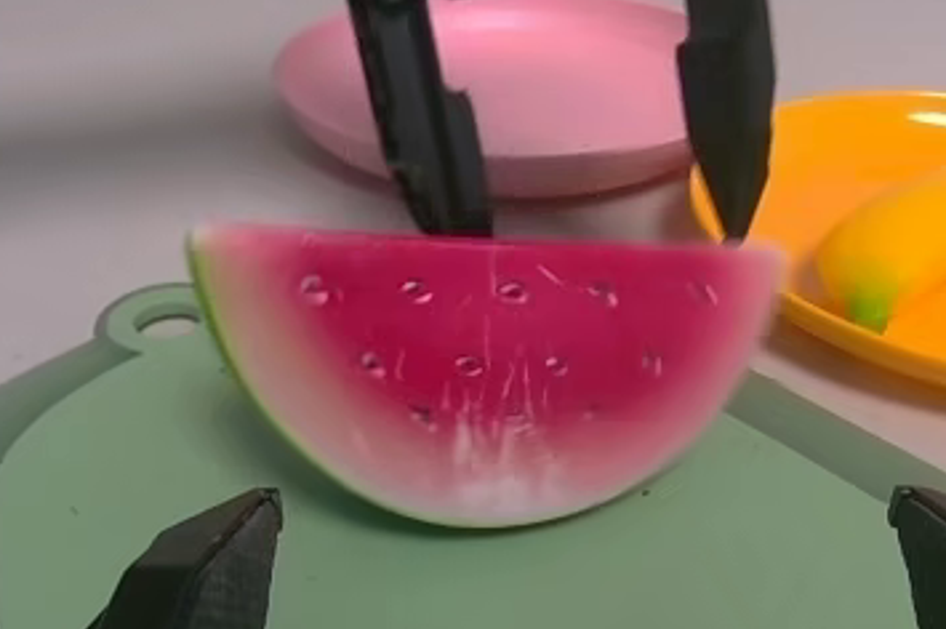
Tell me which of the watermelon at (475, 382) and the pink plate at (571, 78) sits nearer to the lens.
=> watermelon
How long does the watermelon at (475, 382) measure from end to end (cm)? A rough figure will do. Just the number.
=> 11
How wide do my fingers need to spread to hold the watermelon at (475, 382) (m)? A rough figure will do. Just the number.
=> 0.06
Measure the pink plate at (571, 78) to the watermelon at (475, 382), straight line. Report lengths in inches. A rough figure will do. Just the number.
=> 10
